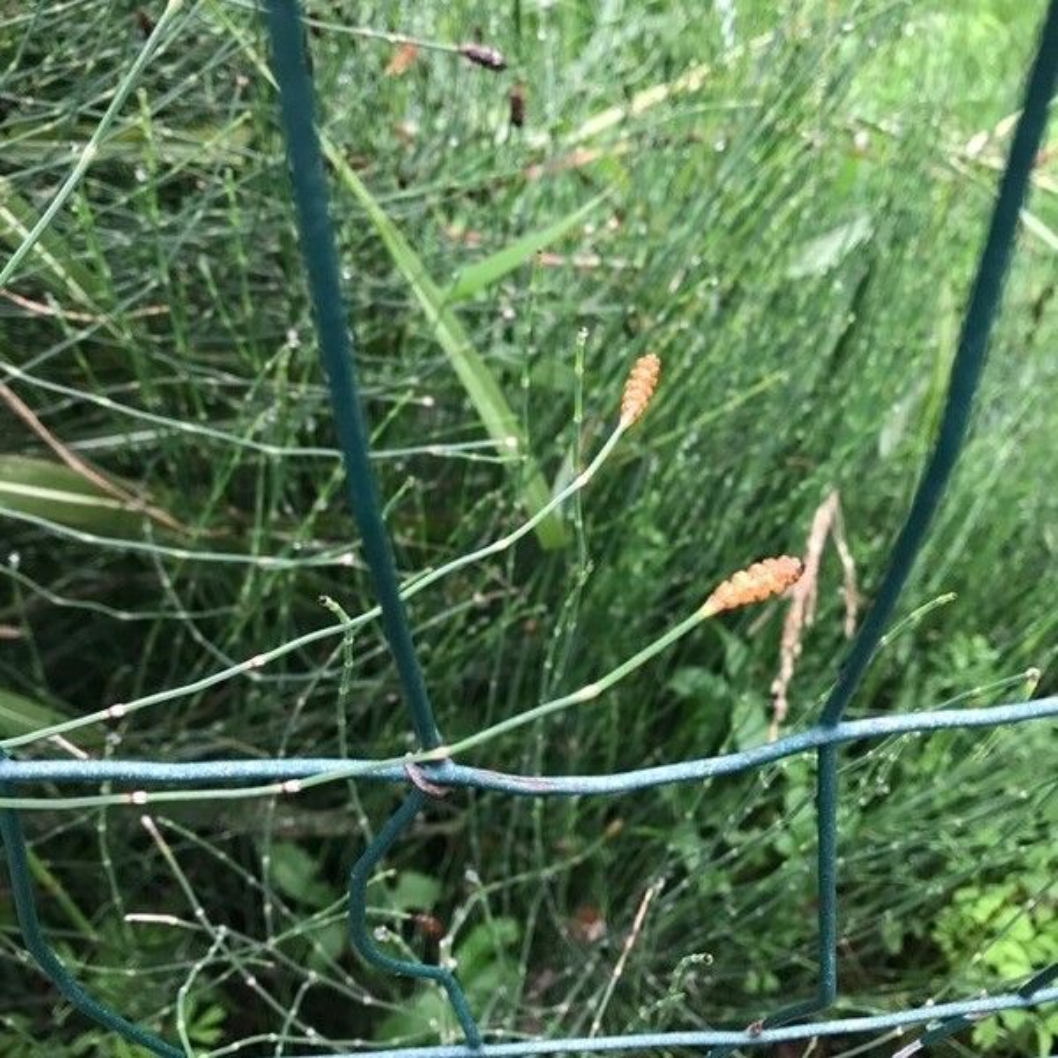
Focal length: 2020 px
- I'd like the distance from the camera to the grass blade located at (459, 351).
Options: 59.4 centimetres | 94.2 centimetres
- 59.4 centimetres
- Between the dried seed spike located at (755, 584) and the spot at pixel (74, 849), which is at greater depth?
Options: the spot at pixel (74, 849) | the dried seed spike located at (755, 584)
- the spot at pixel (74, 849)
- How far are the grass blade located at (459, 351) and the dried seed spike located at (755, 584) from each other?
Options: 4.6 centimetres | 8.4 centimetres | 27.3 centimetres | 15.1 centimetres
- 27.3 centimetres
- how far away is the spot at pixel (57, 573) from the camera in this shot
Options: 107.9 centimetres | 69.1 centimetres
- 69.1 centimetres
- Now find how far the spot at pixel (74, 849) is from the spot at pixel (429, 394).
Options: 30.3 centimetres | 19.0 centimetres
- 19.0 centimetres
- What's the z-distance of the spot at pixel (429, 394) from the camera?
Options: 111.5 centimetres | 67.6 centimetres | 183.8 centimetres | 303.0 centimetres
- 67.6 centimetres
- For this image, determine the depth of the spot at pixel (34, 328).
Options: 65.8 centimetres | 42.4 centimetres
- 65.8 centimetres
